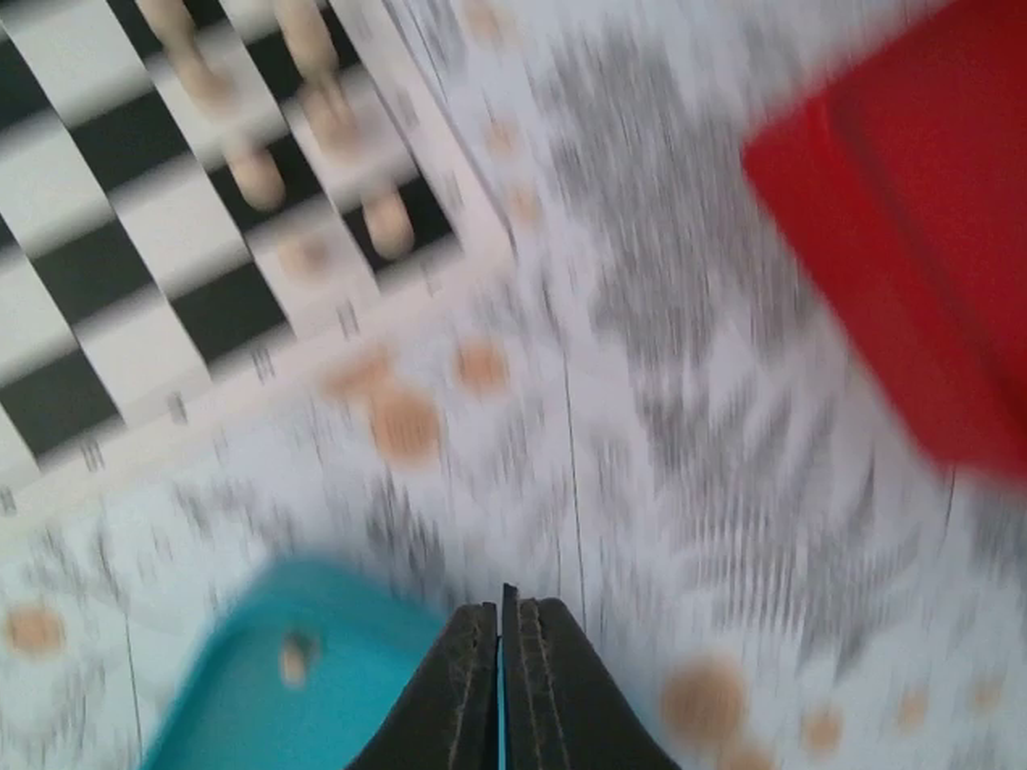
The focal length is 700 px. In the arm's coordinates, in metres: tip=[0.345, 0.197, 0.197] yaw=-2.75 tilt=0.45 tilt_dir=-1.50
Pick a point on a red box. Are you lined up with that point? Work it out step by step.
Red box: at (966, 176)
Where the gripper would land: (451, 470)
Gap right in the picture: about 0.223 m
Gap up in the picture: about 0.122 m
Picture right, in the arm's axes = (cos(yaw), sin(yaw)) = (cos(-2.75), sin(-2.75)) = (-0.924, -0.382)
Picture up, in the arm's axes = (-sin(yaw), cos(yaw)) = (0.382, -0.924)
Move = gap right * picture right + gap up * picture up = 0.223 * (-0.924, -0.382) + 0.122 * (0.382, -0.924) = (-0.159, -0.198) m
New position = tip + move = (0.345, 0.197) + (-0.159, -0.198) = (0.186, -0.001) m
Length of the move = sqrt((-0.159)^2 + (-0.198)^2) = 0.254 m
Lined up (within 0.02 m)? 0.254 >= 0.02, so no
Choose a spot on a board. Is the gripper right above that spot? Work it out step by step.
Board: at (67, 313)
Where the gripper would land: (451, 470)
Gap right in the picture: about -0.145 m
Gap up in the picture: about 0.064 m
Picture right, in the arm's axes = (cos(yaw), sin(yaw)) = (cos(-2.75), sin(-2.75)) = (-0.924, -0.382)
Picture up, in the arm's axes = (-sin(yaw), cos(yaw)) = (0.382, -0.924)
Move = gap right * picture right + gap up * picture up = -0.145 * (-0.924, -0.382) + 0.064 * (0.382, -0.924) = (0.158, -0.004) m
New position = tip + move = (0.345, 0.197) + (0.158, -0.004) = (0.503, 0.193) m
Length of the move = sqrt(0.158^2 + (-0.004)^2) = 0.158 m
Lined up (within 0.02 m)? 0.158 >= 0.02, so no
